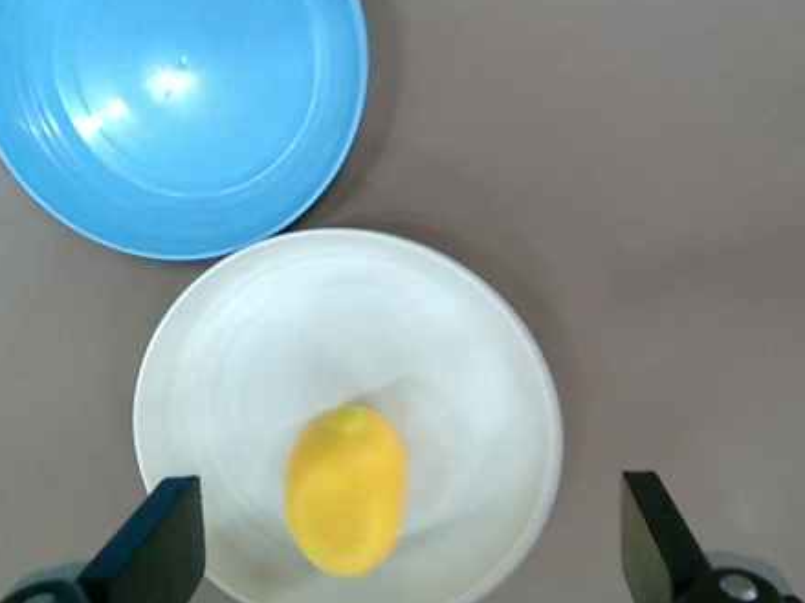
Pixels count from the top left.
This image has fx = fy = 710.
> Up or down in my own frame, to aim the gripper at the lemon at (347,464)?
down
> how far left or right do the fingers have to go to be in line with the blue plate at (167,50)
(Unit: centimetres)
13.4 cm left
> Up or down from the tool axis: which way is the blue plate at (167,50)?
up
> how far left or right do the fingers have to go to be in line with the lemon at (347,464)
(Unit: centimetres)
4.2 cm left
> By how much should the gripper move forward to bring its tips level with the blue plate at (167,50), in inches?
around 8.2 in
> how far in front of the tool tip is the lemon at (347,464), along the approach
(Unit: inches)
around 6.7 in
